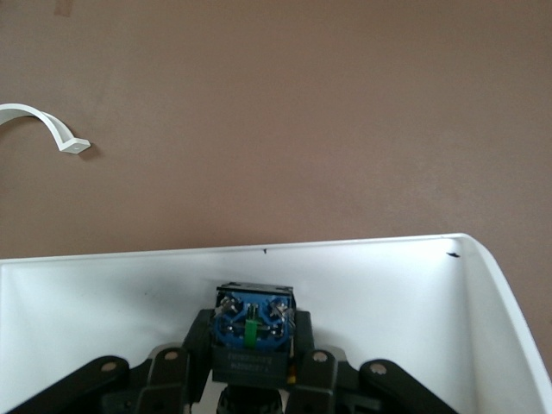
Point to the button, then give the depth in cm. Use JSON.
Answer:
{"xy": [253, 325], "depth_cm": 14.9}

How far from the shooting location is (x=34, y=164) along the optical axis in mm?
430

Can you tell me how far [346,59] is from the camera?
15.18 inches

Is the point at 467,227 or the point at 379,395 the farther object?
the point at 467,227

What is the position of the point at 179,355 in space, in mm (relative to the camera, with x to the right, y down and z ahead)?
(-35, 52, 117)

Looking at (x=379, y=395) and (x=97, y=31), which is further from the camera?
(x=97, y=31)

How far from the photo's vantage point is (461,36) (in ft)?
1.215

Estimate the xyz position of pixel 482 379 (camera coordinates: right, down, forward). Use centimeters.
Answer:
(9.1, 7.7, 14.8)

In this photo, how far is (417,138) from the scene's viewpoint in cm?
37.0

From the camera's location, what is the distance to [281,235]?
1.256 feet

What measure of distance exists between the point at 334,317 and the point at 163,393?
0.097 meters

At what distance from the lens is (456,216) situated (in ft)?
1.178

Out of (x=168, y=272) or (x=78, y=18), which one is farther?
(x=78, y=18)

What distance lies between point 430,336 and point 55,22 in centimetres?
55.6

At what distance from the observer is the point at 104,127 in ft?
1.379

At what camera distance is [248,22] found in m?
0.404

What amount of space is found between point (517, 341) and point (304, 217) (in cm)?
26.4

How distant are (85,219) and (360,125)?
0.354 meters
